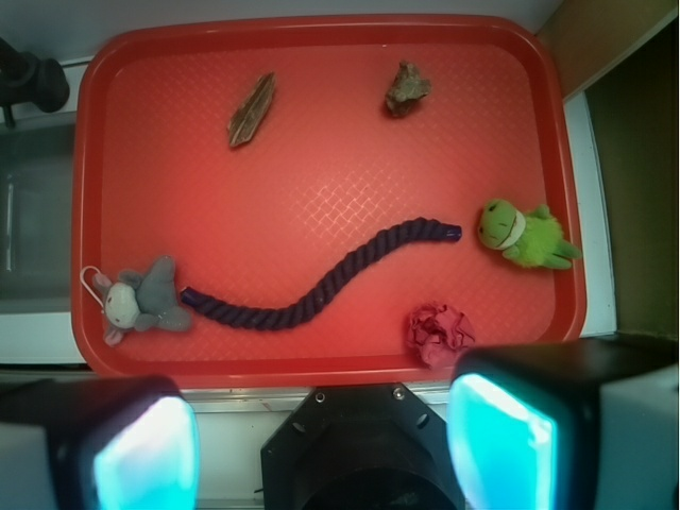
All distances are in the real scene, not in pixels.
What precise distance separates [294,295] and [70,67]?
276 millimetres

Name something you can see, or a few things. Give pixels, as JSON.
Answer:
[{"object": "blue rope", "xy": [319, 287]}]

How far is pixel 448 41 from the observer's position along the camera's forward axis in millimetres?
288

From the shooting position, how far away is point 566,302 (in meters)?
0.267

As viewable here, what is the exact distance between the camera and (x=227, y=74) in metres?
0.279

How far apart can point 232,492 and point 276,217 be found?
0.209 meters

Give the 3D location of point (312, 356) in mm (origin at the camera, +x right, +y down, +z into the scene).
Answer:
(-8, 72, 262)

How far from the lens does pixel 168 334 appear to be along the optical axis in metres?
0.259

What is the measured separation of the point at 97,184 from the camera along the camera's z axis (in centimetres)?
26.5

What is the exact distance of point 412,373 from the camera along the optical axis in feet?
0.825

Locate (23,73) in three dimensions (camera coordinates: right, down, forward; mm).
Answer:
(-228, -142, 239)

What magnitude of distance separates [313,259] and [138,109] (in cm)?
18.7

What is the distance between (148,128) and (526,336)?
0.343m

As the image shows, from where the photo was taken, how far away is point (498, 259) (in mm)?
275

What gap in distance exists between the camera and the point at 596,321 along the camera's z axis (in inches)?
10.76
